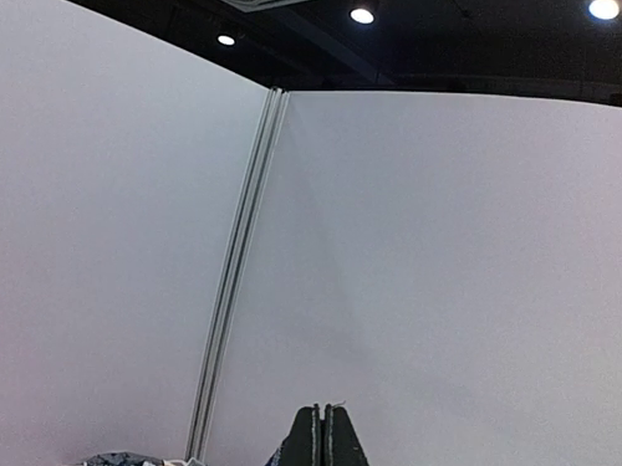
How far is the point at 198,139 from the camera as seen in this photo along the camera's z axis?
766mm

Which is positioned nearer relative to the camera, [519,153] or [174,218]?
[519,153]

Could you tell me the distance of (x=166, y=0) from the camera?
3041mm

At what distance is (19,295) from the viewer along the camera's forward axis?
0.572m

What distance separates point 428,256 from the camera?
0.612 m

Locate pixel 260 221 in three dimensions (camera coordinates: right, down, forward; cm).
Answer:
(-10.2, -2.3, 86.0)

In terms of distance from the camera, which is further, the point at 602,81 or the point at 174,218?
the point at 602,81

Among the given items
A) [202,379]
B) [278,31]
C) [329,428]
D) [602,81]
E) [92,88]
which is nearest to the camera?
[329,428]

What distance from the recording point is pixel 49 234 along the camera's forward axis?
59.5 cm

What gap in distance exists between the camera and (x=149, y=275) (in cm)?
75.3

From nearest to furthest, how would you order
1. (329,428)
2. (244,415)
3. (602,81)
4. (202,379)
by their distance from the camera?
(329,428) < (244,415) < (202,379) < (602,81)

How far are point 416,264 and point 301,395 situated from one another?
0.324 m

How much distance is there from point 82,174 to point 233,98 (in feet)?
1.091

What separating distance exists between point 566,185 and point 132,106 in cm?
67.8

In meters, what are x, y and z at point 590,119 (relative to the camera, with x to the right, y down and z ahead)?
(0.375, -0.146, 0.469)

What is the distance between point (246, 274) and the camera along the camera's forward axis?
0.867 metres

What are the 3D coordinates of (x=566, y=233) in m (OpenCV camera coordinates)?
(0.331, 0.004, 0.482)

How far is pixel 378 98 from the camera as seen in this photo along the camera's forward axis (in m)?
0.704

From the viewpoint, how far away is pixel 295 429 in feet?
0.271

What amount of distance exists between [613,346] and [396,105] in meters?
0.499

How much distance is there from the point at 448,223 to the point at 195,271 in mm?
498

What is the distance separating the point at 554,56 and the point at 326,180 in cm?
283.2

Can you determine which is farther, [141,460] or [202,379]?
[202,379]
